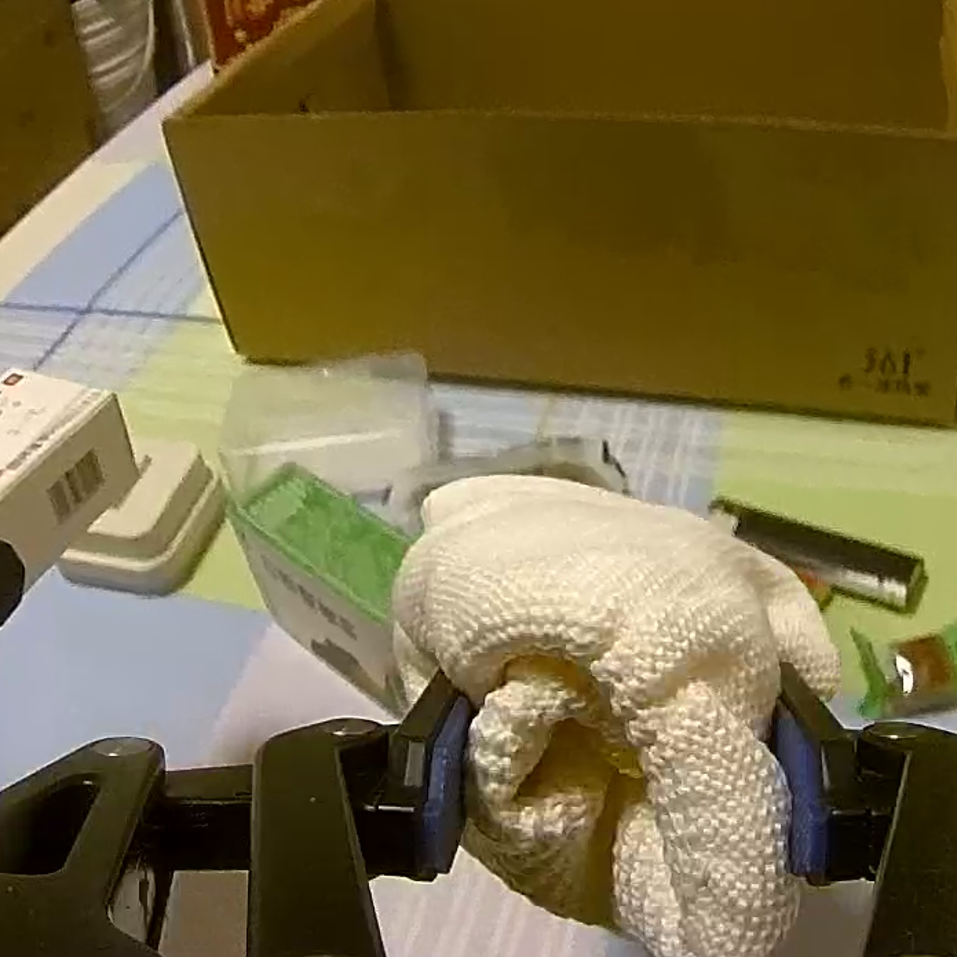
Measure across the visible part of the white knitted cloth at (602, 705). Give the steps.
Real size: about 5.6 cm
Edge pixels: (565, 915), (639, 502)
Apparent size = sqrt((639 - 565)^2 + (915 - 502)^2) = 420 px
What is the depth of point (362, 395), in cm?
42.2
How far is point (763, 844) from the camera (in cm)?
10.9
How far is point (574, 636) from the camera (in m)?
0.114
